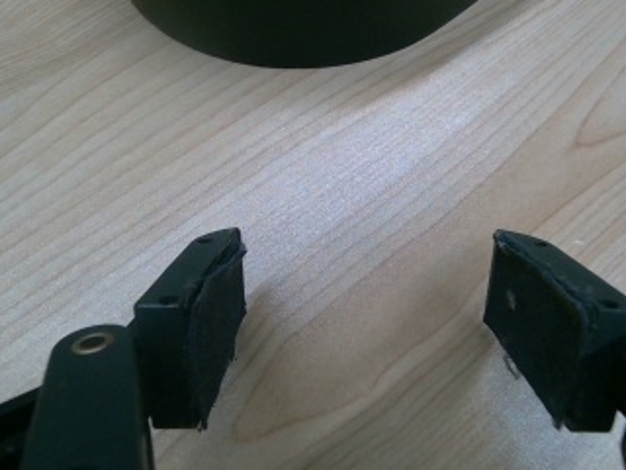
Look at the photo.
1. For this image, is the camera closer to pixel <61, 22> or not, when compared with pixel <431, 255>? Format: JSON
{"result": false}
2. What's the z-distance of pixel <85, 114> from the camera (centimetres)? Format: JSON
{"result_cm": 13.7}
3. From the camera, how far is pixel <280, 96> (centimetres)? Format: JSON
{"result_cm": 13.8}
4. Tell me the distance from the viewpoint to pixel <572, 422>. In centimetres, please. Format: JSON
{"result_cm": 6.8}
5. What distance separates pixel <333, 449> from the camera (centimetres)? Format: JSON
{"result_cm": 9.6}
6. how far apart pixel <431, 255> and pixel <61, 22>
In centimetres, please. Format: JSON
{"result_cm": 15.3}
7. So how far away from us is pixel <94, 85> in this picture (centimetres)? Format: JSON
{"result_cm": 14.2}
